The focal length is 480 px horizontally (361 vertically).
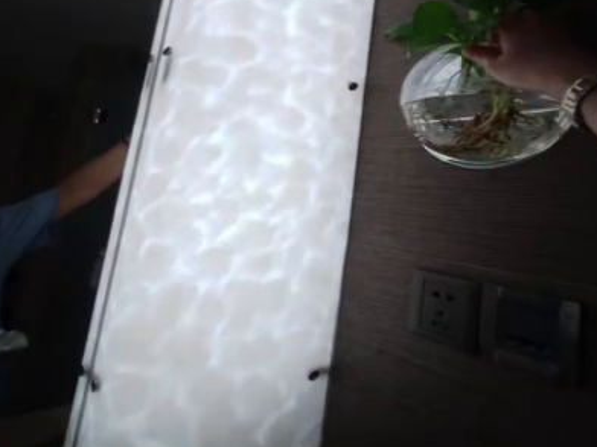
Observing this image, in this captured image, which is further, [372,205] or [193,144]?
[372,205]

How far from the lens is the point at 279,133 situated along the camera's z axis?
558 millimetres

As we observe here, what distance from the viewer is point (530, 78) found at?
0.321 metres

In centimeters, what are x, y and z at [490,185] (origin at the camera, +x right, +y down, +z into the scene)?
(19.7, -5.2, 49.3)

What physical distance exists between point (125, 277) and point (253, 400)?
228 mm

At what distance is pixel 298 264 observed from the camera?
608mm

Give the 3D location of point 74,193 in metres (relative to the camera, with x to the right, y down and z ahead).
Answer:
(-0.518, -0.094, 1.133)

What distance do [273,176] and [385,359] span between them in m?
0.292

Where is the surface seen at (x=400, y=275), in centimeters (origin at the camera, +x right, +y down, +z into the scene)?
(11.4, 7.3, 56.9)

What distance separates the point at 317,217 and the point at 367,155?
0.423 ft

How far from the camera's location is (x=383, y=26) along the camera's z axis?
0.604 meters

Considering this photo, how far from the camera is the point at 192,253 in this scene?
0.527 m

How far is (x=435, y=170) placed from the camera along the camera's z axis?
538mm

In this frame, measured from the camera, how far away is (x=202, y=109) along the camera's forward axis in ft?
1.670

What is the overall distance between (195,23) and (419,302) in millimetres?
483

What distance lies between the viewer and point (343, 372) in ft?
2.142

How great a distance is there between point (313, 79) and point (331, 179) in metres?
0.171

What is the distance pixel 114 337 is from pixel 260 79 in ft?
1.311

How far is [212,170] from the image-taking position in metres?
0.520

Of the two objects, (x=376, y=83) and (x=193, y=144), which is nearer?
(x=193, y=144)
